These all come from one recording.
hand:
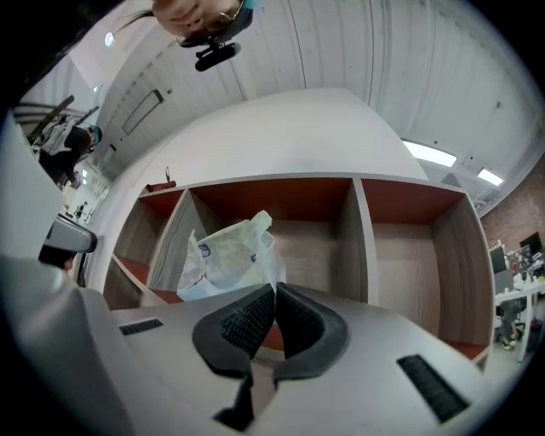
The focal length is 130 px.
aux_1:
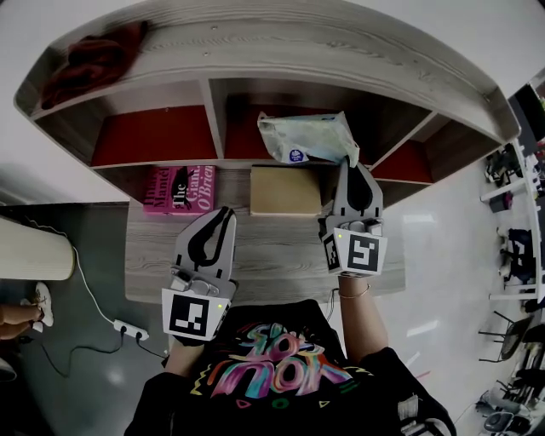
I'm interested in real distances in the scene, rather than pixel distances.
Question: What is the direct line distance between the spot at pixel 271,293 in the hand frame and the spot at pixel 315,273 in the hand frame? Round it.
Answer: About 0.17 meters

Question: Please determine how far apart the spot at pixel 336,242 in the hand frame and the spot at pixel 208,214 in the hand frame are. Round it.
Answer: About 0.30 meters

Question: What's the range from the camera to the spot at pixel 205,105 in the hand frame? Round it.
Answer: About 1.22 meters

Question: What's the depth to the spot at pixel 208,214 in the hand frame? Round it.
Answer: About 0.30 meters

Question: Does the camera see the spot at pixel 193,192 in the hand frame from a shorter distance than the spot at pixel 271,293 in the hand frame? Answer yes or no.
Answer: No

